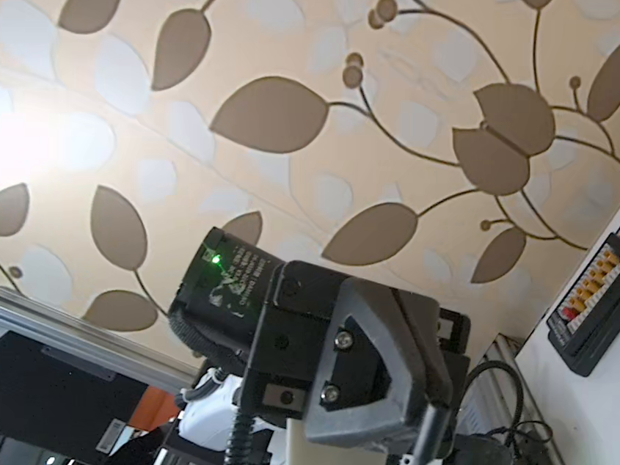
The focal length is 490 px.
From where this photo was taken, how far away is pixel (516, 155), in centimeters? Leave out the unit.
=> 67.9
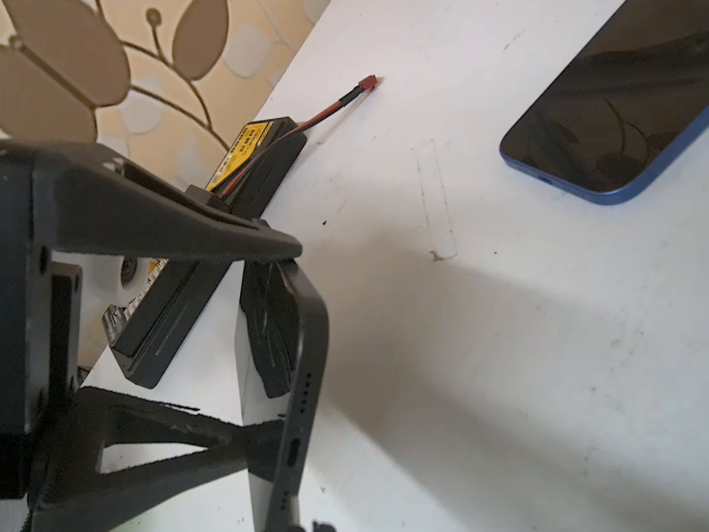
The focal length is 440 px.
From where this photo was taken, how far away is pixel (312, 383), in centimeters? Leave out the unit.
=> 12.2
